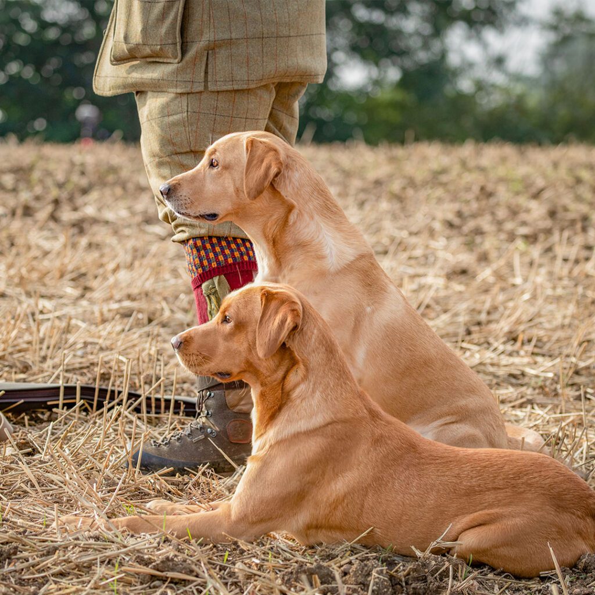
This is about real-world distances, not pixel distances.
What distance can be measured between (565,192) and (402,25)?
1970 centimetres

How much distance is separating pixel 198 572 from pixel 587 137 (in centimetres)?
2735

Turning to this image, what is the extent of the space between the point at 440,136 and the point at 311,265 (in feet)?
78.6

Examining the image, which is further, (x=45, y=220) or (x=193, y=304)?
(x=45, y=220)

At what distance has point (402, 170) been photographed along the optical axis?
463 inches

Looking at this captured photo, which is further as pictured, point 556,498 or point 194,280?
point 194,280

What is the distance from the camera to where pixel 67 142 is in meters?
24.5

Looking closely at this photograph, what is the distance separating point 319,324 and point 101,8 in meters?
25.3

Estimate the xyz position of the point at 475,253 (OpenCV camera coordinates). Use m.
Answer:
(1.84, -0.46, 8.33)

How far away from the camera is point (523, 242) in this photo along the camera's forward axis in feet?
28.2

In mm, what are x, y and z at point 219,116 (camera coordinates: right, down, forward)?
(-384, -895, 3969)

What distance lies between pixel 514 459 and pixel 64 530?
5.66 ft

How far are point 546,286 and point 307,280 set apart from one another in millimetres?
4038

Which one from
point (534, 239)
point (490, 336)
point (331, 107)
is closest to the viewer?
point (490, 336)

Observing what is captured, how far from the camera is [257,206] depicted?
3857 millimetres

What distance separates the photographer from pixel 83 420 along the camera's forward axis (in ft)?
14.3

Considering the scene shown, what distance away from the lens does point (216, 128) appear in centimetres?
400

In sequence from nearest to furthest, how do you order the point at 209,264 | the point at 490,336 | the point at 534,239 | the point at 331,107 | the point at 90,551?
1. the point at 90,551
2. the point at 209,264
3. the point at 490,336
4. the point at 534,239
5. the point at 331,107

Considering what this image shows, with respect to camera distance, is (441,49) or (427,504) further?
(441,49)

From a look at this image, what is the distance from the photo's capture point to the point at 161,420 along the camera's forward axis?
14.6 ft

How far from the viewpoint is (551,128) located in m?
27.3

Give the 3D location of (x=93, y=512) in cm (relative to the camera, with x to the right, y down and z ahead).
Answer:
(-79, 83, 312)

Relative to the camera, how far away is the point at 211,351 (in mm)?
3152
